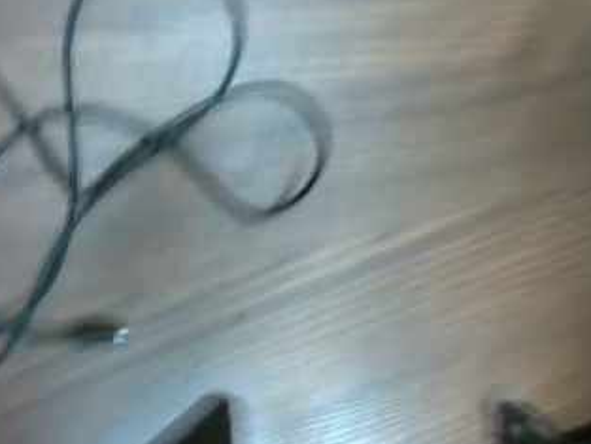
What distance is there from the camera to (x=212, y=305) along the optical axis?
0.431 m

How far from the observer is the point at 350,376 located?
456 millimetres

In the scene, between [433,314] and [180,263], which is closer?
[180,263]

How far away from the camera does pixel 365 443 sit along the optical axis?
46.5cm

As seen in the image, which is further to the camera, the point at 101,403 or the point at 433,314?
the point at 433,314

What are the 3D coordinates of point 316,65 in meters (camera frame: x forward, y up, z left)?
(0.422, 0.108, -0.015)

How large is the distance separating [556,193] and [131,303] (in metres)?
0.326

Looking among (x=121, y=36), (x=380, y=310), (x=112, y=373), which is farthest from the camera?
(x=380, y=310)

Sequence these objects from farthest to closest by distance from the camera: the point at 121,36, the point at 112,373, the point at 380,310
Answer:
the point at 380,310 → the point at 112,373 → the point at 121,36

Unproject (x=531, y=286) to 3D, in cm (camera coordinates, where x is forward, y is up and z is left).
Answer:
(47.4, -5.2, -18.9)

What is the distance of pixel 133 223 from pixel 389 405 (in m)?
0.230

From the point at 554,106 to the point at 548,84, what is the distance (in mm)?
18

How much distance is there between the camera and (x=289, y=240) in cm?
43.4

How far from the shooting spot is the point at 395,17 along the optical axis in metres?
0.427

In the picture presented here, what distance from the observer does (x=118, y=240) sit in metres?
0.414

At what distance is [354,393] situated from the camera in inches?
18.04

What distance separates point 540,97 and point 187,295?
30.0cm

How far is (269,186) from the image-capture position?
0.427 m

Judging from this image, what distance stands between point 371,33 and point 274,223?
150 millimetres

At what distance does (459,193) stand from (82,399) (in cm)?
29.8

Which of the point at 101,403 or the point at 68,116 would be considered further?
the point at 101,403

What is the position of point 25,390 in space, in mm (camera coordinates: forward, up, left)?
(416, -107, 170)

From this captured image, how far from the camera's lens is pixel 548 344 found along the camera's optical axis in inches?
19.07
